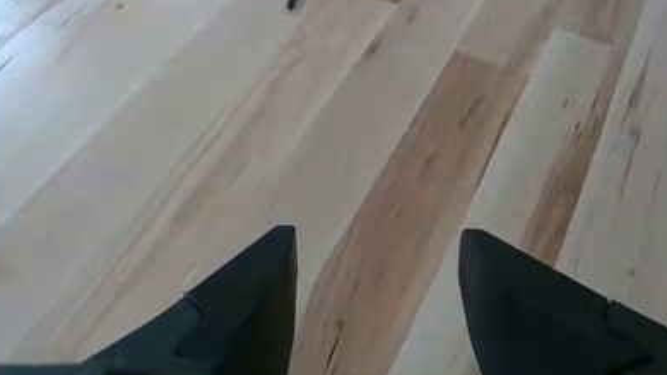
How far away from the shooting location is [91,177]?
0.862 ft

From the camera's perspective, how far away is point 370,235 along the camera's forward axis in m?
0.249

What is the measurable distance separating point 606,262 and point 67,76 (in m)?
0.284

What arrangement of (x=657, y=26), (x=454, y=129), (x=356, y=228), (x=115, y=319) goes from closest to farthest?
(x=115, y=319) → (x=356, y=228) → (x=454, y=129) → (x=657, y=26)

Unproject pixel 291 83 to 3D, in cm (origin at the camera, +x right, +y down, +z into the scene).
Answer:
(-2.2, -5.6, 29.6)

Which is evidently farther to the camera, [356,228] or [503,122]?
[503,122]

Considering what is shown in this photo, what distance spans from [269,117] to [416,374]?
5.61 inches

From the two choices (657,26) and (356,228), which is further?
(657,26)

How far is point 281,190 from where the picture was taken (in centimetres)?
26.1

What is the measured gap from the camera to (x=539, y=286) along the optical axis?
0.263ft

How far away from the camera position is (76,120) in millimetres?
280

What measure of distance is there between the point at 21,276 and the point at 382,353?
154 mm

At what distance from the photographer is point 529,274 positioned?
84 mm

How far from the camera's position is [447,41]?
31.4 cm

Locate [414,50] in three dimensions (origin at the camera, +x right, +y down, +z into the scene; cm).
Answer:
(4.6, -7.8, 31.0)

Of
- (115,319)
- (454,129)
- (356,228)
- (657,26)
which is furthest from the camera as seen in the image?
(657,26)

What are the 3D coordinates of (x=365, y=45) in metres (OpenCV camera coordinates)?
(0.018, -0.081, 0.312)

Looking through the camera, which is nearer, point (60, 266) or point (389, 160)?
point (60, 266)

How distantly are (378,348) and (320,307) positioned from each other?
0.094ft

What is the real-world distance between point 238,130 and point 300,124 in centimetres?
3.1

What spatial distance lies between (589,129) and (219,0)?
222mm

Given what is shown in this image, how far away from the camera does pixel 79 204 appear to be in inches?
10.03

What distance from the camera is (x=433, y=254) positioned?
245mm
